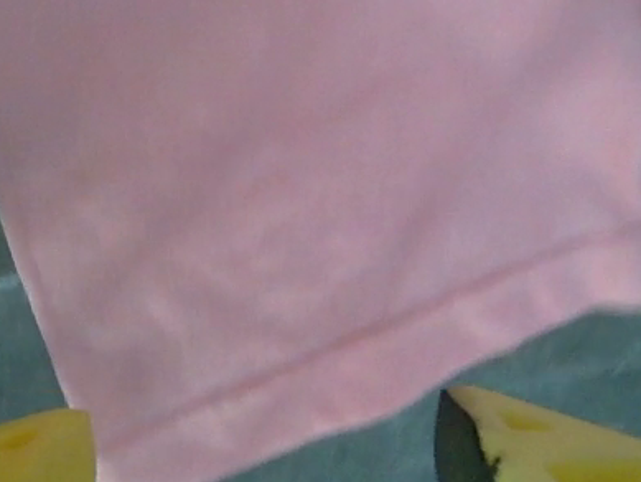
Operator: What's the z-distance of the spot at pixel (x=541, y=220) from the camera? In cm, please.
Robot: 18.7cm
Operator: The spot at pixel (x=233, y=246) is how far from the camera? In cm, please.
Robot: 15.4cm
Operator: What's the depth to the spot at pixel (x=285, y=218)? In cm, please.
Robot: 15.7cm
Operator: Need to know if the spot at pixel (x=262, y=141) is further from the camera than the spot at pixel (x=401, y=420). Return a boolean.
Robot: False
